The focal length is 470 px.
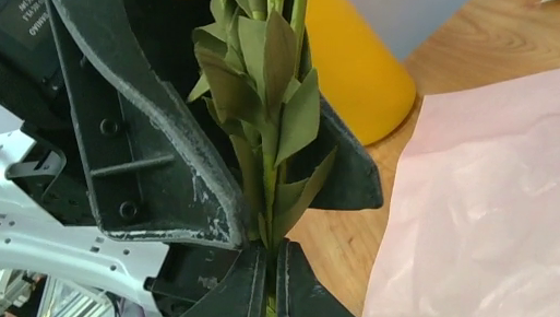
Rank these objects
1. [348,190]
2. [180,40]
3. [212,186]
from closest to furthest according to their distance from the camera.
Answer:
[212,186] < [348,190] < [180,40]

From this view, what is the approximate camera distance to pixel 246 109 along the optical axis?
13.9cm

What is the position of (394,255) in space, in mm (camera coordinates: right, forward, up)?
(107, 432, -90)

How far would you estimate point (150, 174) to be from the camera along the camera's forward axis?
0.154 m

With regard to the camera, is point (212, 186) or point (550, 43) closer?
point (212, 186)

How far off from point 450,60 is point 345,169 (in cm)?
51.1

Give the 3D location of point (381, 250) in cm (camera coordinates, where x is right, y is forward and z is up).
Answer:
(9.7, 44.3, -8.8)

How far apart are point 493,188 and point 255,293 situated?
0.376 metres

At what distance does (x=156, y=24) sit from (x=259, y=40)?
62 mm

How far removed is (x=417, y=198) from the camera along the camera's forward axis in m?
0.454

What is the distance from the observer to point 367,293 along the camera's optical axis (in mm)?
424

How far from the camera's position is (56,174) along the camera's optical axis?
11.20 inches

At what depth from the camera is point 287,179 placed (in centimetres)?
14.9

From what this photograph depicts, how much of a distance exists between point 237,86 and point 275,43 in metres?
0.016

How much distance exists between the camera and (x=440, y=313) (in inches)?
14.80

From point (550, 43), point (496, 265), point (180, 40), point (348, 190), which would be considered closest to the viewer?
point (348, 190)

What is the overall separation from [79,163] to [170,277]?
0.169m

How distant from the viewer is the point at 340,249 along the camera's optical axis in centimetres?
51.3

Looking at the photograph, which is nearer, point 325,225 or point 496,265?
point 496,265

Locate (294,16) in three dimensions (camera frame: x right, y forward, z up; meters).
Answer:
(0.004, 0.143, 0.042)

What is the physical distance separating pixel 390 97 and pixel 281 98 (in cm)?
44.3

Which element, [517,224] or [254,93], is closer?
[254,93]

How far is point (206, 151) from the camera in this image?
0.405ft
